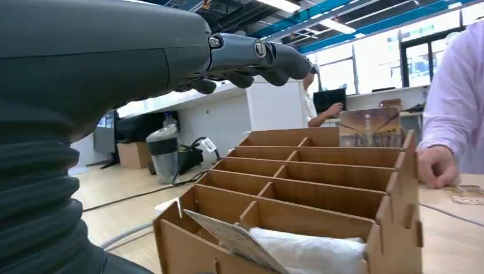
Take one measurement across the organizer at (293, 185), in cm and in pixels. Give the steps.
Physical size ≈ 23.0 cm
Edges: (179, 200), (418, 200)
Size in pixels = 418 - 179 = 239 px
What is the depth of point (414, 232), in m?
0.20
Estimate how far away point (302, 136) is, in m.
0.28
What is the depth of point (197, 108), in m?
1.03
